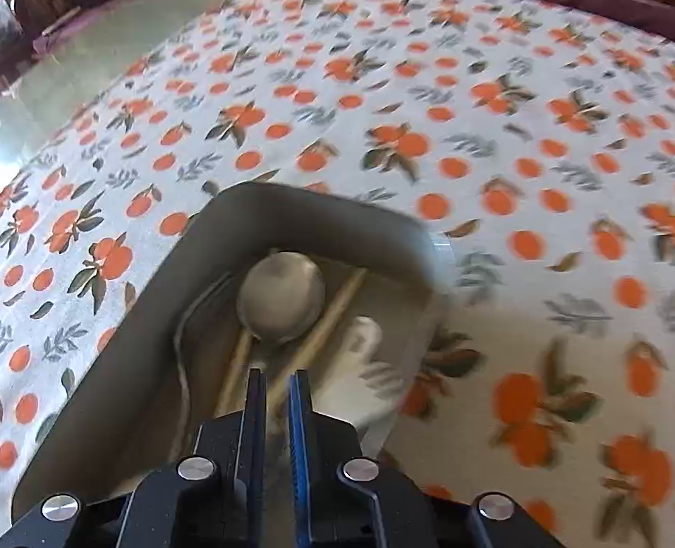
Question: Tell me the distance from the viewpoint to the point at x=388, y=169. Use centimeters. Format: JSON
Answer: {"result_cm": 28.5}

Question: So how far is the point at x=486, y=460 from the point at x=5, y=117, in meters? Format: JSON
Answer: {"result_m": 0.733}

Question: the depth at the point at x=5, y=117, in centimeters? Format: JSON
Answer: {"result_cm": 49.3}

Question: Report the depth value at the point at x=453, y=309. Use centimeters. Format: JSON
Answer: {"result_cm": 22.0}

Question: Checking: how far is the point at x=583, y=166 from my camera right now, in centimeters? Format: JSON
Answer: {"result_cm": 26.7}

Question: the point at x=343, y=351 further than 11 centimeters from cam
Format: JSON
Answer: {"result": true}

